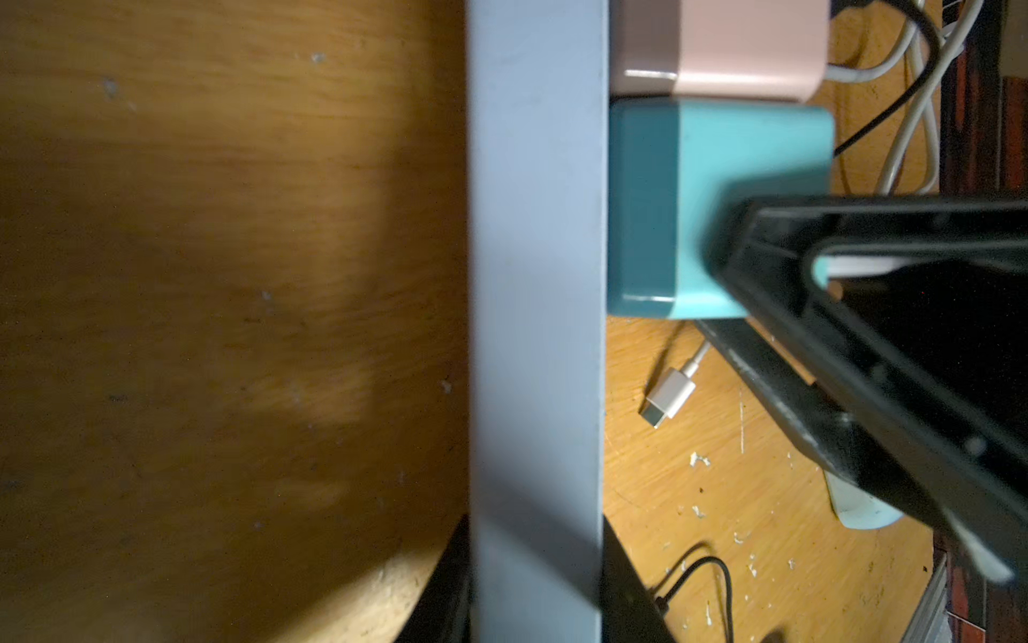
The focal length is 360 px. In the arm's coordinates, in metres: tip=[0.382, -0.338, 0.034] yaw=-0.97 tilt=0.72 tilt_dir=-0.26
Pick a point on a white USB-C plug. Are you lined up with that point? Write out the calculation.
White USB-C plug: at (671, 397)
Spot straight below the gripper: (490, 497)
Error right in the image ≈ 0.078 m
Error up in the image ≈ 0.022 m
Image right, in the arm's axes = (cos(yaw), sin(yaw)) = (cos(-0.97), sin(-0.97)) = (0.565, -0.825)
Image up, in the arm's axes = (-sin(yaw), cos(yaw)) = (0.825, 0.565)
Move = error right × image right + error up × image up = 0.078 × (0.565, -0.825) + 0.022 × (0.825, 0.565) = (0.062, -0.052) m
Target = tip + move = (0.382, -0.338) + (0.062, -0.052) = (0.444, -0.390) m
Length of the move = √(0.062² + (-0.052)²) = 0.081 m
Lined up (within 0.02 m)? 0.081 ≥ 0.02, so no
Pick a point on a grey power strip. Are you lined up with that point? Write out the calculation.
Grey power strip: at (535, 279)
Spot straight below the gripper: (490, 497)
Error right in the image ≈ -0.014 m, ignoring height (the point only appears right of the landing spot because of the viewpoint)
Error up in the image ≈ 0.059 m
Image right, in the arm's axes = (cos(yaw), sin(yaw)) = (cos(-0.97), sin(-0.97)) = (0.565, -0.825)
Image up, in the arm's axes = (-sin(yaw), cos(yaw)) = (0.825, 0.565)
Move = error right × image right + error up × image up = -0.014 × (0.565, -0.825) + 0.059 × (0.825, 0.565) = (0.041, 0.045) m
Target = tip + move = (0.382, -0.338) + (0.041, 0.045) = (0.423, -0.293) m
Length of the move = √(0.041² + 0.045²) = 0.061 m
Lined up (within 0.02 m)? 0.061 ≥ 0.02, so no
